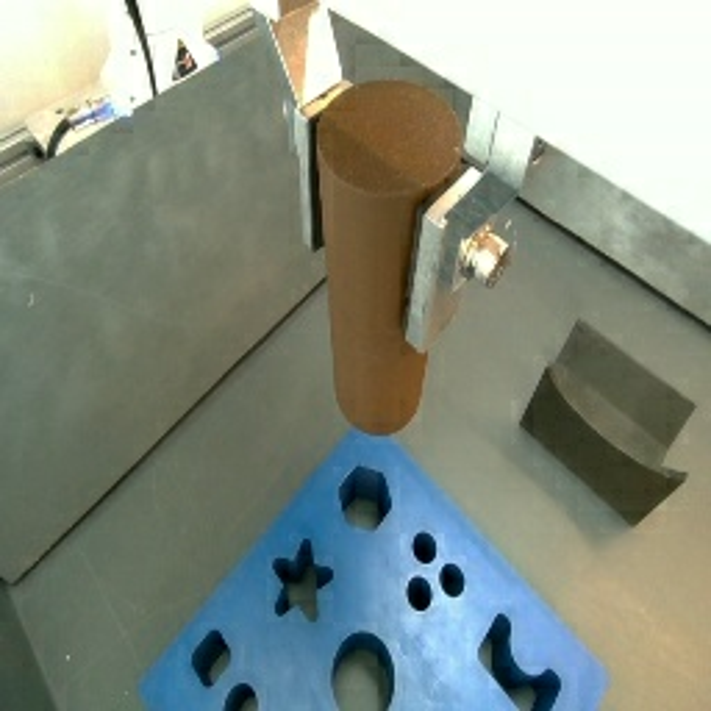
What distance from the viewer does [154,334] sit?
1.373 feet

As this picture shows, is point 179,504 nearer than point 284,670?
No

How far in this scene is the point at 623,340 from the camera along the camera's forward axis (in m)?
0.49

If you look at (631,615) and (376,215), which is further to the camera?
(631,615)

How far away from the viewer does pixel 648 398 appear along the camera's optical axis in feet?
1.45

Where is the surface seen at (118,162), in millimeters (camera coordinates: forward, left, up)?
(393, 209, 134)

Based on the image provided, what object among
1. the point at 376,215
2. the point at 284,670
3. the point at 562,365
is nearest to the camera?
the point at 376,215

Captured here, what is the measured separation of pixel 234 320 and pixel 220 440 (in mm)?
97

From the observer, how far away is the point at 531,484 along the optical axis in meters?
0.41

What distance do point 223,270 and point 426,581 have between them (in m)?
0.30

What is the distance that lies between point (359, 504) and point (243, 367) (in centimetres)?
17.1

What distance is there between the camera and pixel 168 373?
1.402ft

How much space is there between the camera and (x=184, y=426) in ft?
1.44

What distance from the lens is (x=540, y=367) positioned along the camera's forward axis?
1.548 ft

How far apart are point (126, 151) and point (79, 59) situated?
390mm

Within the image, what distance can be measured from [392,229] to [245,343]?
1.220 feet

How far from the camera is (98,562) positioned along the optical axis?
37.6 cm

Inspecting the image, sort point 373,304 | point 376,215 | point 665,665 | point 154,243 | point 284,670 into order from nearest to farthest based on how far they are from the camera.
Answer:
point 376,215
point 373,304
point 284,670
point 665,665
point 154,243

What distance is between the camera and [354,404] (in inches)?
7.21

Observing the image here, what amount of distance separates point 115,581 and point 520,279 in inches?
19.44

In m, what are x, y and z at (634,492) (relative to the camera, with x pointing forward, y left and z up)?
(0.371, -0.248, -0.087)

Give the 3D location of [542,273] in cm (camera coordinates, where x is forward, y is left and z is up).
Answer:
(53.9, -24.3, 7.9)

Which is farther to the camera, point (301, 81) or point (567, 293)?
point (567, 293)
